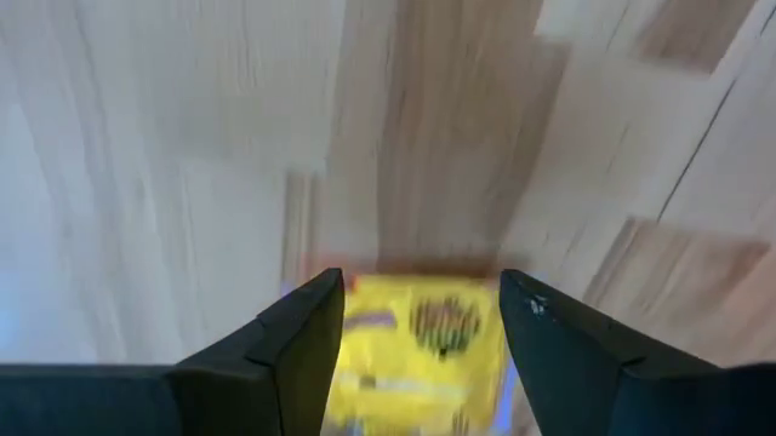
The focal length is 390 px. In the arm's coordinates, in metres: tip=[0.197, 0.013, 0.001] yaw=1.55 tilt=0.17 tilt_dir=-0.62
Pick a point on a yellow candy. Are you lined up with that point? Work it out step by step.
Yellow candy: at (417, 351)
Spot straight below the gripper: (427, 256)
Gap right in the image ≈ -0.001 m
Gap up in the image ≈ -0.032 m
Image right, in the arm's axes = (cos(yaw), sin(yaw)) = (cos(1.55), sin(1.55)) = (0.021, 1.000)
Image up, in the arm's axes = (-sin(yaw), cos(yaw)) = (-1.000, 0.021)
Move = gap right × image right + gap up × image up = -0.001 × (0.021, 1.000) + (-0.032) × (-1.000, 0.021) = (0.032, -0.002) m
Goal = tip + move = (0.197, 0.013) + (0.032, -0.002) = (0.229, 0.011) m
Distance to move = √(0.032² + (-0.002)²) = 0.032 m
Lined up (within 0.02 m)? 0.032 ≥ 0.02, so no
